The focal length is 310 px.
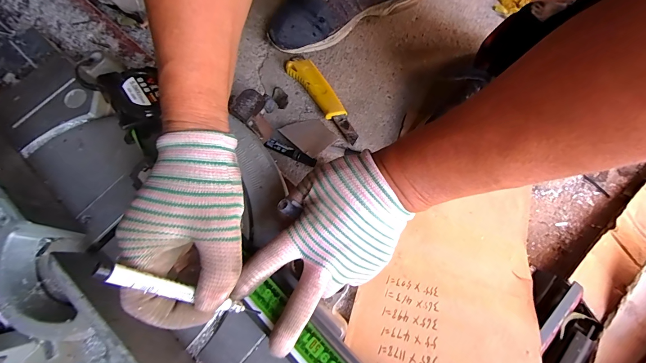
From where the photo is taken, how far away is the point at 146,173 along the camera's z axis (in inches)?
12.43

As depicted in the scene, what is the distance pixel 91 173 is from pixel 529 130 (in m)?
0.41

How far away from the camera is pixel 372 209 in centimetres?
27.3

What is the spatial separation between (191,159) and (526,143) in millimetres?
217

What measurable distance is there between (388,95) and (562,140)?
330 mm

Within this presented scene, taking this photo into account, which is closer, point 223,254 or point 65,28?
point 223,254

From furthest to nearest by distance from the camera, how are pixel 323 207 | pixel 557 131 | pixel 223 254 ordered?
1. pixel 323 207
2. pixel 223 254
3. pixel 557 131

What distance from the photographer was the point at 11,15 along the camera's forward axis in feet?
1.66

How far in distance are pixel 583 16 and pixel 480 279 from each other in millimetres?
273

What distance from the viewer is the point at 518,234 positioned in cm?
39.5

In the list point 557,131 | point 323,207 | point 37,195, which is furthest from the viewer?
point 37,195

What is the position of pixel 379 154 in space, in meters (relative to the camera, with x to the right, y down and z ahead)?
(0.051, -0.025, 0.281)

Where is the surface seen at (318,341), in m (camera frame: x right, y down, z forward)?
(-0.004, 0.134, 0.259)

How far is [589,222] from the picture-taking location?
1.342 feet

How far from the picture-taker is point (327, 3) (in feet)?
1.53

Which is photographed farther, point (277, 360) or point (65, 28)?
point (65, 28)

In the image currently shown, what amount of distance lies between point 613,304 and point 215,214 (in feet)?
1.44

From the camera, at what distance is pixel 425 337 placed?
313 millimetres

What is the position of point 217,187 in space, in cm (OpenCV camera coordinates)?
(-7.3, 0.4, 21.6)

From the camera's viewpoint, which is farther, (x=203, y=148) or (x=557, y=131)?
(x=203, y=148)

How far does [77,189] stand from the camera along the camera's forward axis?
1.087 feet

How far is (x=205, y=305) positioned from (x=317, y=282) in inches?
3.40

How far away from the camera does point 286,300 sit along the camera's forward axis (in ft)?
0.88
